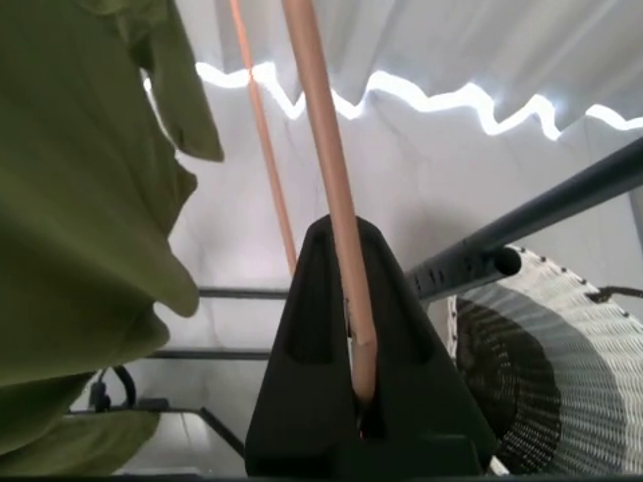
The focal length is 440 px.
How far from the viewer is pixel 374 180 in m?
1.190

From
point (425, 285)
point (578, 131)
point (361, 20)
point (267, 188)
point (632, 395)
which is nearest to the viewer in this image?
point (425, 285)

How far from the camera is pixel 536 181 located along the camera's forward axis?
128.2 centimetres

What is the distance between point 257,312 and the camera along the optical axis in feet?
3.403

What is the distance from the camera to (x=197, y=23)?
100.9cm

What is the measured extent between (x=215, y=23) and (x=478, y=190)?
82.6cm

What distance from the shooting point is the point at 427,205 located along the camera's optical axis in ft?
3.940

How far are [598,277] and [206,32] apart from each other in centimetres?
123.6

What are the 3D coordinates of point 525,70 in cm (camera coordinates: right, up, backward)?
(52.8, 44.2, -112.6)

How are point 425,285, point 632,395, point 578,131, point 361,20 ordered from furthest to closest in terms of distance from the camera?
point 578,131
point 361,20
point 632,395
point 425,285

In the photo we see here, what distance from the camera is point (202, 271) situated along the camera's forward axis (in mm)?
1048

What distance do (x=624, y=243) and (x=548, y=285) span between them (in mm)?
707

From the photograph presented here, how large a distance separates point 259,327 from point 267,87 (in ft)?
2.145

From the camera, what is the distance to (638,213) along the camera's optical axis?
128.2 centimetres

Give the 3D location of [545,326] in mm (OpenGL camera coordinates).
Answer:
(445, -169, -866)

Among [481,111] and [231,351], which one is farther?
[481,111]

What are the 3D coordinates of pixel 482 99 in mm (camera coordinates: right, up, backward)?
(473, 415, -1276)

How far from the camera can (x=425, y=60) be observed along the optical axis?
1120 millimetres

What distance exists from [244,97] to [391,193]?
484 millimetres

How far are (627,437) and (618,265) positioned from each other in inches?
25.15

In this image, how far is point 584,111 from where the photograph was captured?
131.0cm

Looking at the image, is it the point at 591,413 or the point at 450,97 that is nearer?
the point at 591,413

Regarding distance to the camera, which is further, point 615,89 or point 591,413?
point 615,89
